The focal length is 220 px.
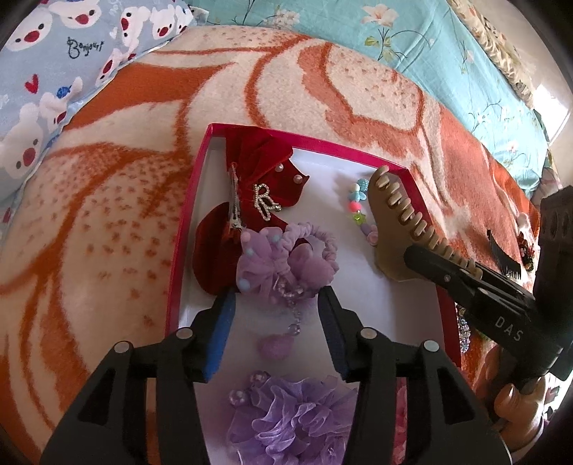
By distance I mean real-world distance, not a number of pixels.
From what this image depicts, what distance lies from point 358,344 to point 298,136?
0.164 m

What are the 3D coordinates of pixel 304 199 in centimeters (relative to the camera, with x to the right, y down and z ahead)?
(2.3, -2.9, 17.7)

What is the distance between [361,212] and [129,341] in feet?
0.665

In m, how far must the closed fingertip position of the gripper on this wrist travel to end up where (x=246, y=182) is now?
0.073

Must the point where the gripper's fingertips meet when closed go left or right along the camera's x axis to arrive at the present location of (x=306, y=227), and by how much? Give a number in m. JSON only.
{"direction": "right", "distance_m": 0.020}

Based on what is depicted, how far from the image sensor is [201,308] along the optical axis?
11.5 centimetres

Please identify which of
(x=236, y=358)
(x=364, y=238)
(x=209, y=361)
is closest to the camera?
(x=209, y=361)

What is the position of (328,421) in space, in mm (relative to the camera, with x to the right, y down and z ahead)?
(27, 96, 81)

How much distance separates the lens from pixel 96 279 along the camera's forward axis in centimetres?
10.7

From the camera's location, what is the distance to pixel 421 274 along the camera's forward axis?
13.3 cm

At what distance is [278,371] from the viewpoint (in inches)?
4.38

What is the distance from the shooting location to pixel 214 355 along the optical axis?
7.3 centimetres

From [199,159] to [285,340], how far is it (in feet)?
0.428

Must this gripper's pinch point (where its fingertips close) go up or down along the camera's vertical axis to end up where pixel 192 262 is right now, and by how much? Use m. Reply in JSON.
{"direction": "up", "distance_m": 0.019}

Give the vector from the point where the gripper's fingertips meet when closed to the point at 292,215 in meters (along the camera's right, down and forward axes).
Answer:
(0.013, -0.050, 0.036)

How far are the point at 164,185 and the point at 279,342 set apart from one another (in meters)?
0.137

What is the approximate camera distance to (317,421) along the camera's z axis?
0.264ft

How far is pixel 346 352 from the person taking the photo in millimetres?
69

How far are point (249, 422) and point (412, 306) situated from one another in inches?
6.02

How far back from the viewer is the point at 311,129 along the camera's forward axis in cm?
22.5

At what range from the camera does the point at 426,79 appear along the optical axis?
0.290 metres

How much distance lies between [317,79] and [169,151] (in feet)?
0.788

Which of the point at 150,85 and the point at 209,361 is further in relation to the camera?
the point at 150,85

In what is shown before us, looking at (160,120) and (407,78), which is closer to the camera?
(160,120)

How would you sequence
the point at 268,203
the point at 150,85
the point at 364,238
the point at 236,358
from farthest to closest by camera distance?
the point at 150,85 > the point at 364,238 > the point at 268,203 > the point at 236,358

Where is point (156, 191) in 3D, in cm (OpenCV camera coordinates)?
(-9.0, -3.2, 14.7)

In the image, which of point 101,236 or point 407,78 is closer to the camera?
point 101,236
